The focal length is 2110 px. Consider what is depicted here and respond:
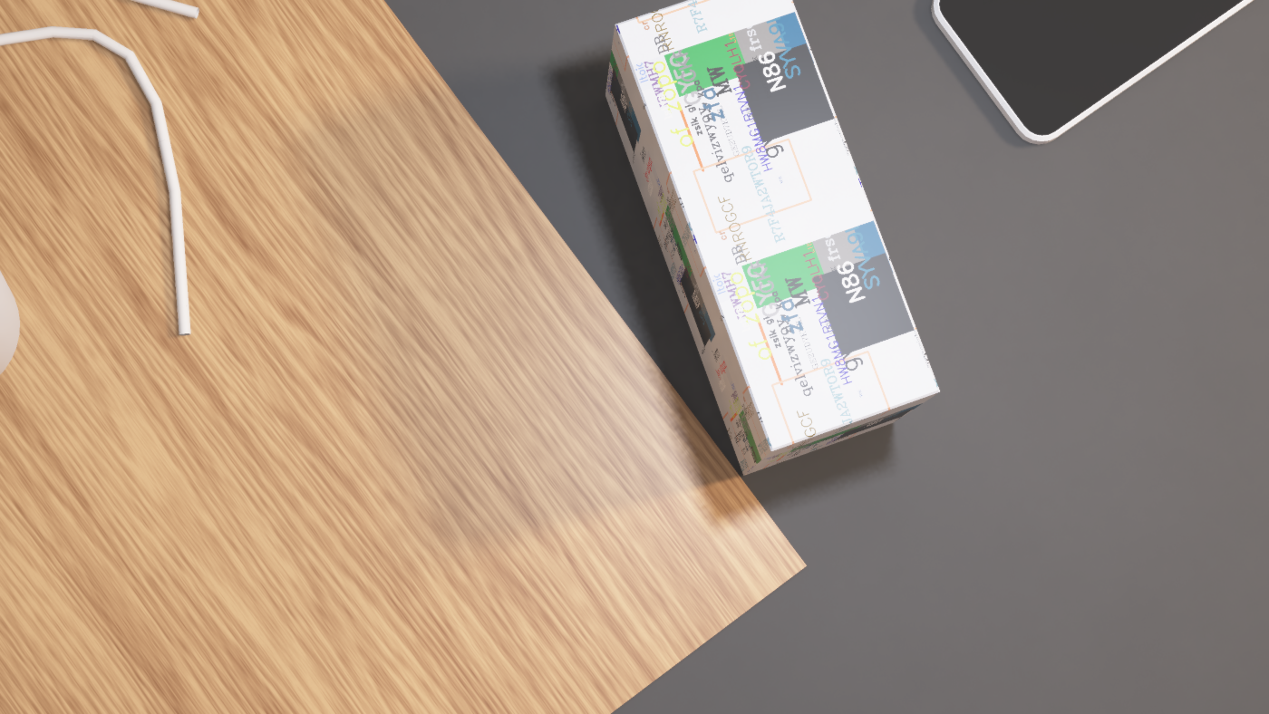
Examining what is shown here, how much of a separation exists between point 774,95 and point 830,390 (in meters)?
0.109

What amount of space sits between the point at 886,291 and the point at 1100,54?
17.9cm

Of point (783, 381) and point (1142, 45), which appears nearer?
point (783, 381)

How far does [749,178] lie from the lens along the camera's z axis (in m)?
0.752

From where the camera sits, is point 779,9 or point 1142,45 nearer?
point 779,9

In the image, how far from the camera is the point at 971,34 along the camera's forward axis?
857mm

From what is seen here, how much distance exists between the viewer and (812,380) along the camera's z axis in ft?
2.438

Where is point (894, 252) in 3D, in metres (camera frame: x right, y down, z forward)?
(0.105, -0.042, 0.851)

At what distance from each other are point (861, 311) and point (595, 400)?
0.134m

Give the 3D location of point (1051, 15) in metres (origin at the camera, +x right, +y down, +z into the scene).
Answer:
(0.170, -0.139, 0.860)

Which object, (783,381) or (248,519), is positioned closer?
(783,381)

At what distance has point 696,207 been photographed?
75.0 centimetres

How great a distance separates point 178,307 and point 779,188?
0.247m

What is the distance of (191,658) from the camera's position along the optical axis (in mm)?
812

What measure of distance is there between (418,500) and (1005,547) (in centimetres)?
23.3

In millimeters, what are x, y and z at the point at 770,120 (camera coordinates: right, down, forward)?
(49, -85, 756)

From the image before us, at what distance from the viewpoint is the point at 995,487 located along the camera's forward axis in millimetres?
839

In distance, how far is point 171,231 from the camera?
0.833 meters

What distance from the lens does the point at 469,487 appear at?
2.714 feet

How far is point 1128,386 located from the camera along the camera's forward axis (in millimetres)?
848
